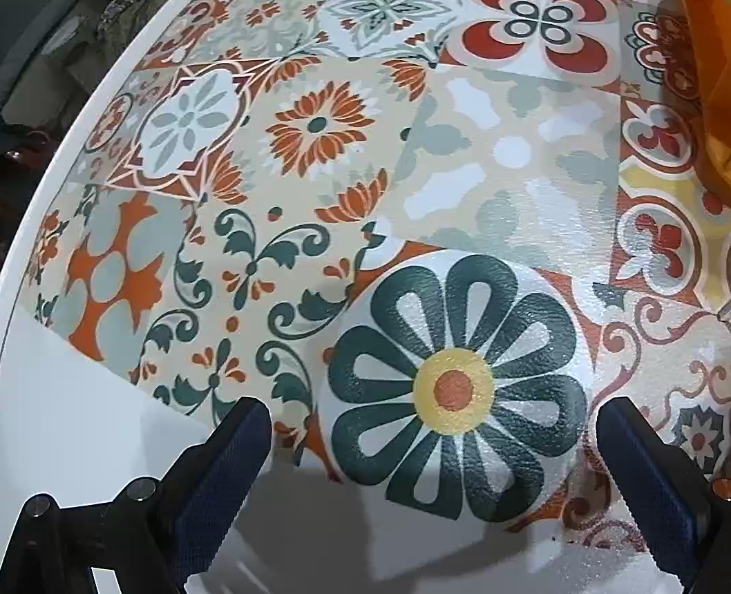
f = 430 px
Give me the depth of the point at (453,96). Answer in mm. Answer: 178mm
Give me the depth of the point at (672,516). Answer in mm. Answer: 58mm
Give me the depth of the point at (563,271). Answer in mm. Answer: 141mm
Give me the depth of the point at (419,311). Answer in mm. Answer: 150mm
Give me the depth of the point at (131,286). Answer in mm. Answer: 191mm
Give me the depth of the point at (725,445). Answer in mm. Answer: 105mm
